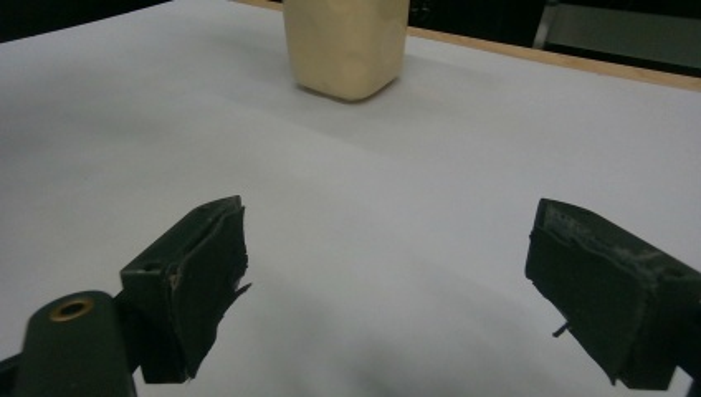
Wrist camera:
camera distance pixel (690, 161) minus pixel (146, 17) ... -27.1cm
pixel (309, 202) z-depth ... 21.1cm
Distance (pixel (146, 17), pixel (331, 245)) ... 50.8cm
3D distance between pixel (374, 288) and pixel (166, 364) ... 11.1cm
